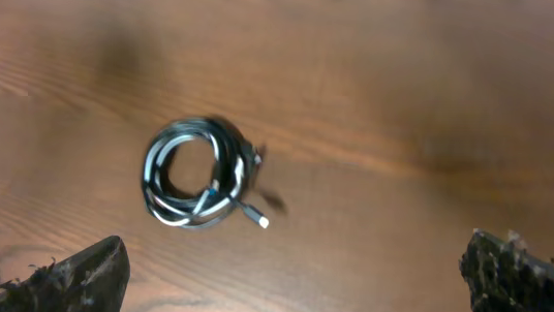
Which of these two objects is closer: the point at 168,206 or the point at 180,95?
the point at 168,206

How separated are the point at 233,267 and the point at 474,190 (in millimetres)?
273

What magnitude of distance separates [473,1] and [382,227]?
1.040 ft

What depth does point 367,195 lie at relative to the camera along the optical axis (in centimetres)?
36.8

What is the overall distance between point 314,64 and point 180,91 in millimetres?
186

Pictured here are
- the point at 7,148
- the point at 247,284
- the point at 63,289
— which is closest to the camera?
the point at 63,289

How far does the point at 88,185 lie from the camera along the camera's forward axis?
444 mm

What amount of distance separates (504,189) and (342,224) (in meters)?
0.173

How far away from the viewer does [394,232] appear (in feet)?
1.150

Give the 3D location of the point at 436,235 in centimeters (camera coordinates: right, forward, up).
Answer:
(16.5, 34.1, -8.2)

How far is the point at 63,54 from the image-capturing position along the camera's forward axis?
53.1 centimetres

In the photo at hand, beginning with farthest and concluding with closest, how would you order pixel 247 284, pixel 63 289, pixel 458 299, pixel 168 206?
pixel 168 206, pixel 247 284, pixel 458 299, pixel 63 289

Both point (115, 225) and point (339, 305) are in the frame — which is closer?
point (339, 305)

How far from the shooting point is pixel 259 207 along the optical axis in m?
0.389

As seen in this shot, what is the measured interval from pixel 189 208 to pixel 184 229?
1.21 inches

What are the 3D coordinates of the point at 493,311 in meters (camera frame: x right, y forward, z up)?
(0.055, 0.083, -0.039)

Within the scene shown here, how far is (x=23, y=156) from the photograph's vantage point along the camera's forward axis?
48.2 centimetres

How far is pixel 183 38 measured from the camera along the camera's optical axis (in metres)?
0.492

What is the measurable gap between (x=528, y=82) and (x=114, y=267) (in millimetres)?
450

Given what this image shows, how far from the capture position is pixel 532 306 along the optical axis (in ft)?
0.225

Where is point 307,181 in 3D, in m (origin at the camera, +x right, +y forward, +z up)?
(0.036, 0.387, -0.029)

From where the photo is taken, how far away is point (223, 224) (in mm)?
391
